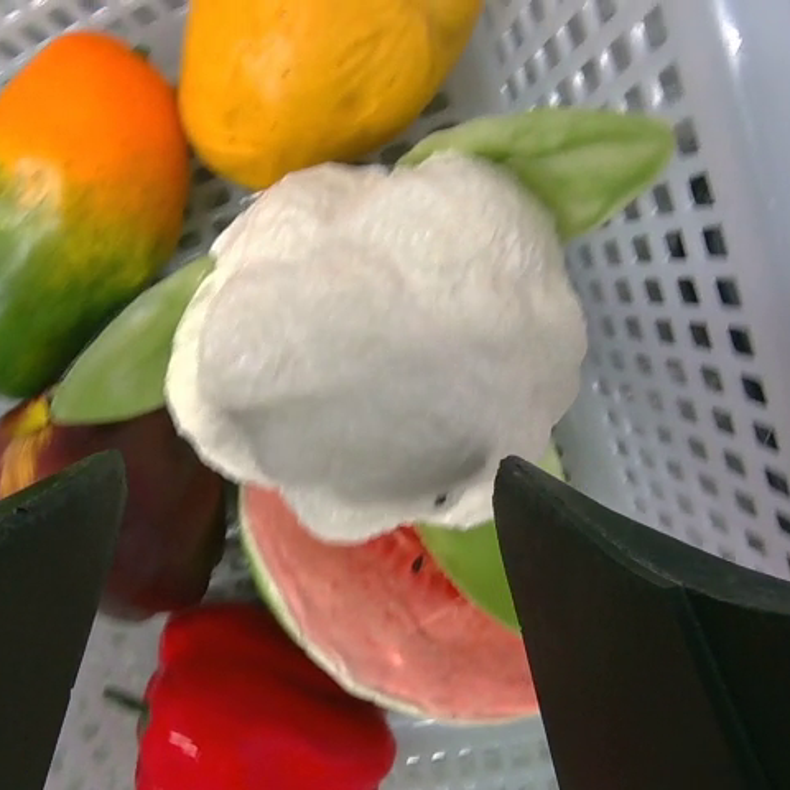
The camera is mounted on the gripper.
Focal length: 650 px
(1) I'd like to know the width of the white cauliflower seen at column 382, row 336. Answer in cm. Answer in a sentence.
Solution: Side to side, the width of the white cauliflower seen at column 382, row 336 is about 10.1 cm.
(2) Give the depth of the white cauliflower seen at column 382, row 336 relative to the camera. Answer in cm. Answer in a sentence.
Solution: Seen from the camera, the white cauliflower seen at column 382, row 336 lies at a depth of 14.0 cm.
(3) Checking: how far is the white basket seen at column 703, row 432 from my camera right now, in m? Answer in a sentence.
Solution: Relative to the camera, the white basket seen at column 703, row 432 sits at a depth of 0.150 m.
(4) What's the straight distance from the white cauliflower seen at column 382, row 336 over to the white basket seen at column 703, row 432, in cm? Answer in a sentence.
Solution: The distance of the white cauliflower seen at column 382, row 336 from the white basket seen at column 703, row 432 is about 8.0 cm.
